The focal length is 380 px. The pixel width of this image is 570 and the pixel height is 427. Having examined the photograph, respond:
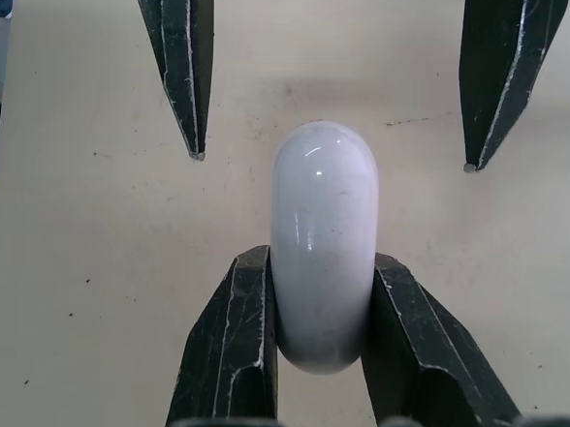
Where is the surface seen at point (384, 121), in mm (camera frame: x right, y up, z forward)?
(42, 39, 160)

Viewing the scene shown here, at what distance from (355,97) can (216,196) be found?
0.07 meters

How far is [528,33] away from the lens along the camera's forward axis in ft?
0.29

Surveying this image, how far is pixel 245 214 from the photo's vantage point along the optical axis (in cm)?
15.2

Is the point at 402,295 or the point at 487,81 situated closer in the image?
the point at 402,295

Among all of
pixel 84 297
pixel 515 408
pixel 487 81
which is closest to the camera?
pixel 515 408

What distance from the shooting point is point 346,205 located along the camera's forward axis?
67 mm

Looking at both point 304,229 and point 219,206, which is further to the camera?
point 219,206

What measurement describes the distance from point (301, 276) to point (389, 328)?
18 millimetres

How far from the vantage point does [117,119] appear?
16.0 cm

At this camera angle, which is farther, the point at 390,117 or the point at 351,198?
the point at 390,117

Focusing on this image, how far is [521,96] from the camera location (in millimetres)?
92

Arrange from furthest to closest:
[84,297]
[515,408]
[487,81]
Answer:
[84,297] > [487,81] > [515,408]

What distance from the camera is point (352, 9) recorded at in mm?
173

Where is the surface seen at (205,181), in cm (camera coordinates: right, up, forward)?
(-3.2, 1.3, 15.4)

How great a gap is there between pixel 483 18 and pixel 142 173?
0.421 feet

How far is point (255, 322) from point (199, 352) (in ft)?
0.03

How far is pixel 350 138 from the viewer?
2.85 inches

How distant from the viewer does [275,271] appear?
0.07m

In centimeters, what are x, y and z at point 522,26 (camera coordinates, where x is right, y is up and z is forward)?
(5.6, 4.4, 8.8)

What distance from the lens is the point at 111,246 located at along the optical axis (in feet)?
0.48
